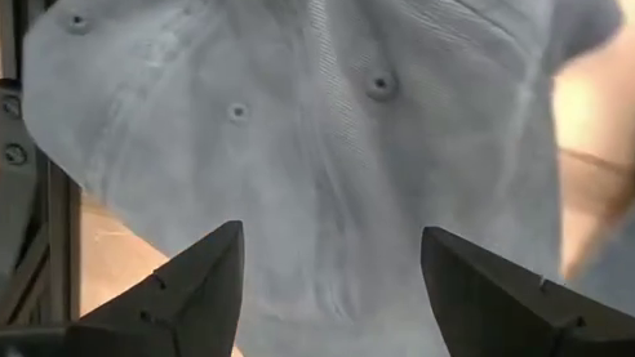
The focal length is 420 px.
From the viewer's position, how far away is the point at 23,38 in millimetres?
147

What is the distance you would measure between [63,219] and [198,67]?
0.097 metres

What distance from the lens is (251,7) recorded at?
14.0cm

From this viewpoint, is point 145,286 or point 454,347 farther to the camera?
point 454,347

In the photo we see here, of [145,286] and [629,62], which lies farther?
[629,62]

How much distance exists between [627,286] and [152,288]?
0.190 metres

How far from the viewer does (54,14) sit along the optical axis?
0.140 meters

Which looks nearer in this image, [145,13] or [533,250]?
[145,13]

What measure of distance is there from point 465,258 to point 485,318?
1.2 cm

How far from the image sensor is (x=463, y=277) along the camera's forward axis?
0.281 ft

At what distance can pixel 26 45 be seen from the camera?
14.1 centimetres

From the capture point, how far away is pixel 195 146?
0.163 m

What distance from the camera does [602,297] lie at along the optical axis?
0.181 meters

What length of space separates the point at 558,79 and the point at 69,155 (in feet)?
0.600

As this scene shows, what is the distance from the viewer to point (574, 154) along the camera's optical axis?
6.31 inches

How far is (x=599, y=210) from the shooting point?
0.555 feet

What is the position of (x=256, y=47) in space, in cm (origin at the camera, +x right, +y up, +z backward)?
(-2.2, 4.6, -14.5)

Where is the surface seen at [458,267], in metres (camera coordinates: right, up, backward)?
(0.029, -0.018, -0.088)

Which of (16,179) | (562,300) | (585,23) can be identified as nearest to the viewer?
(562,300)

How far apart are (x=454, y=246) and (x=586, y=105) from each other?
0.325 feet

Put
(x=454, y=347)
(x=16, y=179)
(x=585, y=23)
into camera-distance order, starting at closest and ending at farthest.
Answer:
(x=454, y=347), (x=585, y=23), (x=16, y=179)

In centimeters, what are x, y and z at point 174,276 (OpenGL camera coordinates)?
(-2.6, -1.8, -7.5)

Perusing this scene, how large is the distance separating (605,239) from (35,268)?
24.3cm
